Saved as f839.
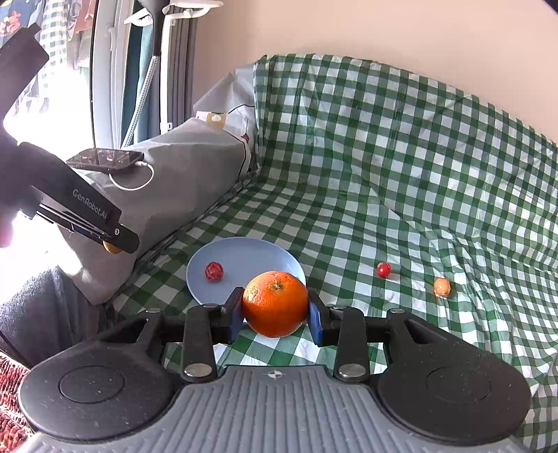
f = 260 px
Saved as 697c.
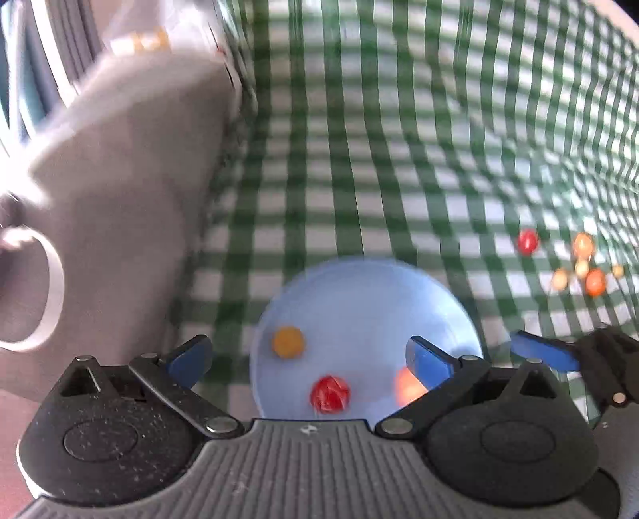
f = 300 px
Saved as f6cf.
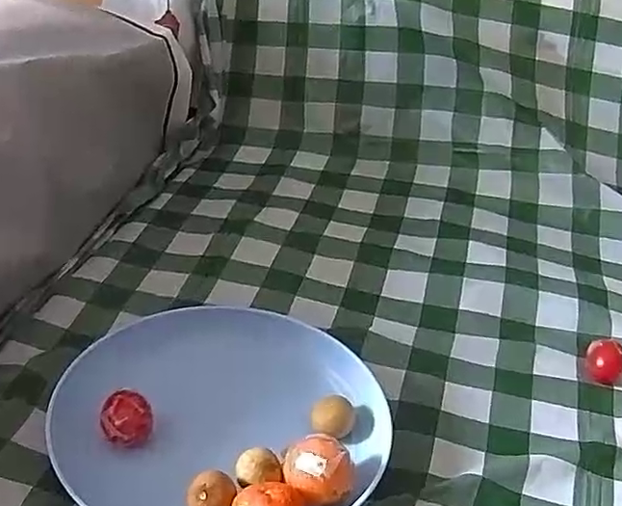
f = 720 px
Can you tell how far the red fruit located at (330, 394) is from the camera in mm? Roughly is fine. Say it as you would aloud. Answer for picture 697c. two hundred three millimetres
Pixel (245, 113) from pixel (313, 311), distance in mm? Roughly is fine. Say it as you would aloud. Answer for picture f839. seven hundred sixty-five millimetres
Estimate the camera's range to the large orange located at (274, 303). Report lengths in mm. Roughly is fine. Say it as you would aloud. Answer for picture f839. one hundred sixteen millimetres
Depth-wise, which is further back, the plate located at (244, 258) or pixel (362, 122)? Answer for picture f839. pixel (362, 122)
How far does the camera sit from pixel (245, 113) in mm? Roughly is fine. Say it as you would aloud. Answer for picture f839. seven hundred forty-seven millimetres
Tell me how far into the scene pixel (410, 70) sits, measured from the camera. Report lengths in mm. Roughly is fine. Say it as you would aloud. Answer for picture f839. six hundred thirty-eight millimetres
